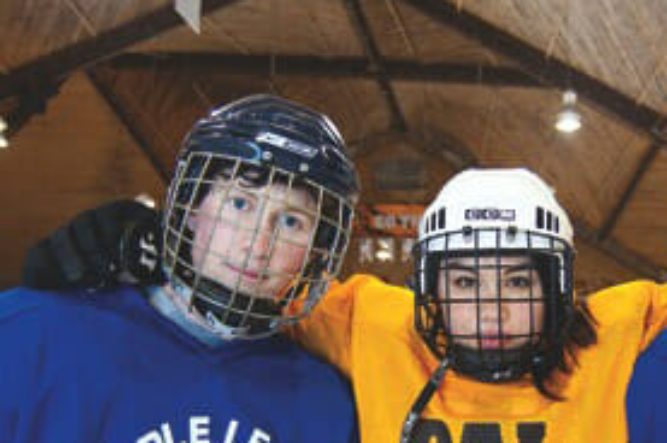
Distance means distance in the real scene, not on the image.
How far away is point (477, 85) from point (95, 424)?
13381 millimetres

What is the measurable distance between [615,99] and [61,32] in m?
8.43

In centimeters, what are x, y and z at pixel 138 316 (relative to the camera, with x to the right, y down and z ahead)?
(-34, 18, 138)

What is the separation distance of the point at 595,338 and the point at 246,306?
0.72m

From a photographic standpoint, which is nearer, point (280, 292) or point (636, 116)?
point (280, 292)

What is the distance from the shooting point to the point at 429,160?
19456 mm

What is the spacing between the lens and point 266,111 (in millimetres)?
1471

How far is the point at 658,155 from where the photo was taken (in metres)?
11.5

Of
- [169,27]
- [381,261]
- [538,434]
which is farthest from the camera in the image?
[381,261]

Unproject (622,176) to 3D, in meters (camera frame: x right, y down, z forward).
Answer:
(5.57, -0.89, 12.93)

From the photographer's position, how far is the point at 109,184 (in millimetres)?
17222

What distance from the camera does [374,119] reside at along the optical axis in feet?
62.6

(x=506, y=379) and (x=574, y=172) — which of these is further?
(x=574, y=172)

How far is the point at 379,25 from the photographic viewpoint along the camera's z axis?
1415 cm

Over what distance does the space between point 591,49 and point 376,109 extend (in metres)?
9.10

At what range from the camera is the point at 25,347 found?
1293mm

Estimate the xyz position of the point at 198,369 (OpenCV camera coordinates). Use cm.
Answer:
(-23, 27, 134)

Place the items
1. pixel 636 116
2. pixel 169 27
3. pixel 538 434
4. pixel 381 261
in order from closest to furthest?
1. pixel 538 434
2. pixel 636 116
3. pixel 169 27
4. pixel 381 261

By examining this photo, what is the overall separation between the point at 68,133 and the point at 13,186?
1.83 meters

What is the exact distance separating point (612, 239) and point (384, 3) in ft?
24.0

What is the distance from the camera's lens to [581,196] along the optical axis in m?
14.9

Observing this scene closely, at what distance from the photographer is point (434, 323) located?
4.83ft

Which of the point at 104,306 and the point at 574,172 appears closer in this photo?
the point at 104,306
